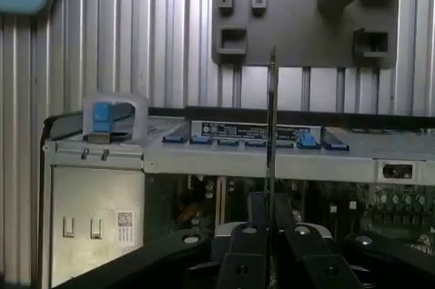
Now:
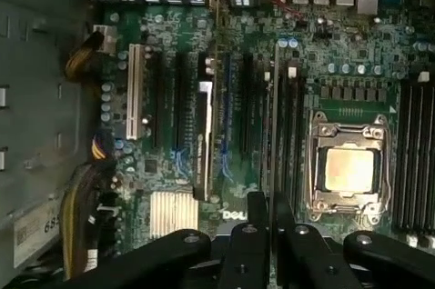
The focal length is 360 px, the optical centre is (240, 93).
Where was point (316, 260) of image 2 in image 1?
on the gripper
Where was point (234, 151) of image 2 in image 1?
hidden
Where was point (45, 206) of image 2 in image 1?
out of view
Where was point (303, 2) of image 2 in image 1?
hidden
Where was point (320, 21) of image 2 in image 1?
hidden
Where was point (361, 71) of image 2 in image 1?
[408, 201]
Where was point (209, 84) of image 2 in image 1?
hidden
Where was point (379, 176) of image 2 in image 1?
hidden
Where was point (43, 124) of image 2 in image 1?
hidden
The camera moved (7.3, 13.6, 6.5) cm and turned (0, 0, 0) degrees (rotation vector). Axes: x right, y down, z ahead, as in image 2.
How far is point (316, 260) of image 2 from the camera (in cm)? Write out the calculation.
Match in image 1: it moves with the camera, so can't triangulate
Depth ≈ 8.9 cm
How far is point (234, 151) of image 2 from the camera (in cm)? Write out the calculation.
Match in image 1: hidden, so can't triangulate
Depth ≈ 33.3 cm
